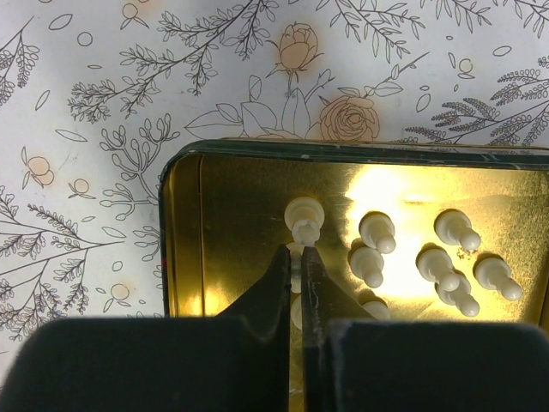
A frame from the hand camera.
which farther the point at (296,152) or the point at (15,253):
The point at (15,253).
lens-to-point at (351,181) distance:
16.5 cm.
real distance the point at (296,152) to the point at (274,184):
5.2 cm.
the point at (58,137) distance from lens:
17.3 cm.
